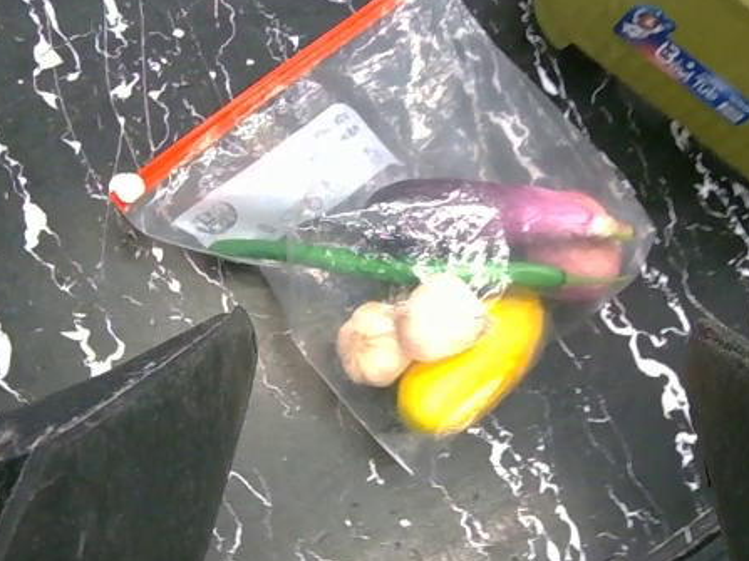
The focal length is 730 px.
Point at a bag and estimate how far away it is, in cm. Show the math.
Pixel: (391, 178)
Opposite edges: (267, 77), (529, 368)
Apparent size = sqrt((529 - 267)**2 + (368 - 77)**2) = 392 px
Actual size ~ 24.1 cm
Distance = focal length * actual size / apparent size = 730 * 24.1 / 392 = 44.9 cm
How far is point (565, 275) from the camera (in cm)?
44.5
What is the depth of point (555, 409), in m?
0.489
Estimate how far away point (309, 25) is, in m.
0.513
